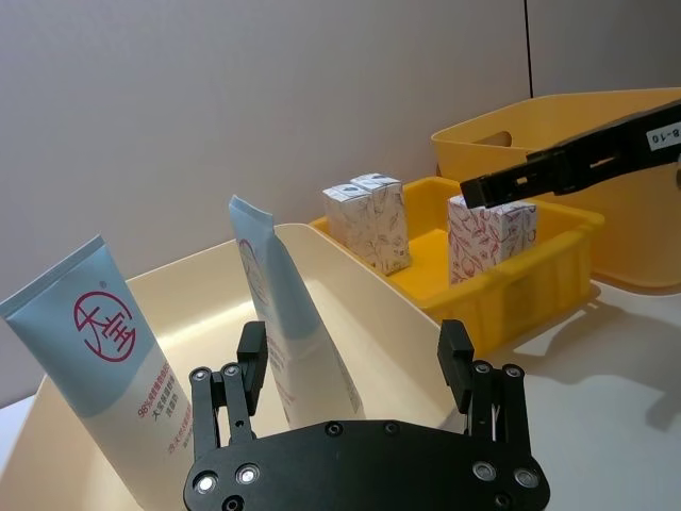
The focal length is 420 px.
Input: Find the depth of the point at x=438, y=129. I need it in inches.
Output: The camera is 20.9 inches from the point at x=438, y=129.
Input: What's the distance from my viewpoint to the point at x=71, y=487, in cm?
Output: Roughly 27.3 centimeters.
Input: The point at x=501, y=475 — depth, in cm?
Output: About 10.8 centimeters from the camera.
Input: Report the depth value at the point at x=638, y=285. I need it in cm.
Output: I'd say 34.1 centimeters.
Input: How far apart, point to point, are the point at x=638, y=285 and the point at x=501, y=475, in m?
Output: approx 0.311 meters
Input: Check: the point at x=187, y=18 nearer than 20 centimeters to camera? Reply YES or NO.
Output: NO.
